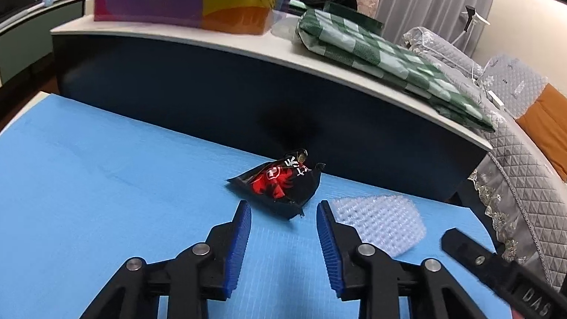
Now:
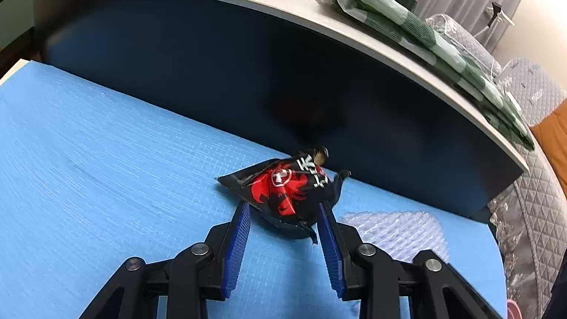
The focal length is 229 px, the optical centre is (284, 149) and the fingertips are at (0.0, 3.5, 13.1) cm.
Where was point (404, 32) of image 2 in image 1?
[355, 56]
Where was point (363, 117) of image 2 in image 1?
[332, 123]
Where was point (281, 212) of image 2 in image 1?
[275, 196]
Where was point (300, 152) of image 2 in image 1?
[286, 155]
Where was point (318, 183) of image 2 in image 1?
[300, 173]
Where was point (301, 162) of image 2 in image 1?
[287, 162]
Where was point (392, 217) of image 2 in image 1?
[370, 199]
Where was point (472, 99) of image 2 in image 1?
[422, 98]
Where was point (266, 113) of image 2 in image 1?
[261, 129]
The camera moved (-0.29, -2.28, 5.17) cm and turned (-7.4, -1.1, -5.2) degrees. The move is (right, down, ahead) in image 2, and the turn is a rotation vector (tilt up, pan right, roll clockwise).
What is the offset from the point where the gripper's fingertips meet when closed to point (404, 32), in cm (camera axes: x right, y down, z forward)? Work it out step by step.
Same point in image 1: (355, 56)
Lens distortion: too large to triangulate
Depth ≈ 11.5 cm
Right of the camera ≈ 7.5 cm
Down from the camera ≈ -7.4 cm
Offset = (right, down, depth) − fingertips = (7.5, -7.4, 11.5) − (0.0, 3.5, 13.1) = (7.5, -10.9, -1.6) cm
Is that point where the fingertips would close? no
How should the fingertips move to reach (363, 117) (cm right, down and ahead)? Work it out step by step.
Same point in image 1: (332, 123)
Lens distortion: too large to triangulate
Depth ≈ 14.0 cm
Right of the camera ≈ 5.1 cm
Down from the camera ≈ -2.1 cm
Offset = (right, down, depth) − fingertips = (5.1, -2.1, 14.0) − (0.0, 3.5, 13.1) = (5.1, -5.6, 0.9) cm
Is that point where the fingertips would close? no
